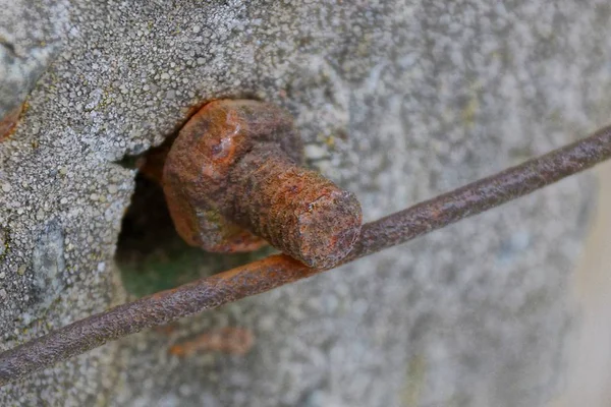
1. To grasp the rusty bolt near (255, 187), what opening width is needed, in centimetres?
Approximately 2.0cm
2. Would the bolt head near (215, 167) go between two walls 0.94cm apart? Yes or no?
No
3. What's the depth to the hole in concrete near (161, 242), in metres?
Approximately 0.164m
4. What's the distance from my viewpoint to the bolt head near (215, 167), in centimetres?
Approximately 14.4cm
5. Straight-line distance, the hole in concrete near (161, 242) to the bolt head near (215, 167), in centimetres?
Approximately 2.4cm
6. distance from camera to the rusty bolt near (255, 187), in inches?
Approximately 5.6in
